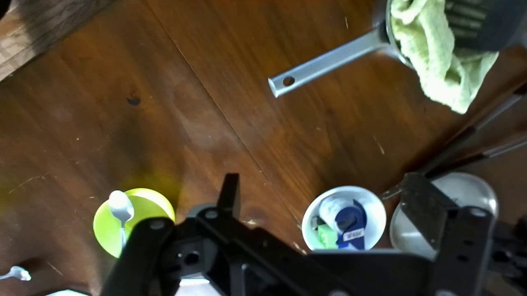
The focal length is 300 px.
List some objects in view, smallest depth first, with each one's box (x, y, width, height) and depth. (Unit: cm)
1. light green cloth: [391, 0, 107, 114], 34.4 cm
2. metal saucepan: [268, 0, 145, 97], 35.6 cm
3. white spoon: [109, 190, 26, 62], 43.4 cm
4. dark blue object: [335, 200, 32, 50], 46.2 cm
5. green plastic object: [317, 224, 21, 26], 48.1 cm
6. lime green bowl: [93, 188, 82, 70], 48.4 cm
7. white bowl: [301, 186, 86, 64], 49.0 cm
8. metal bowl: [389, 172, 109, 88], 50.7 cm
9. white spoon: [0, 266, 31, 15], 51.4 cm

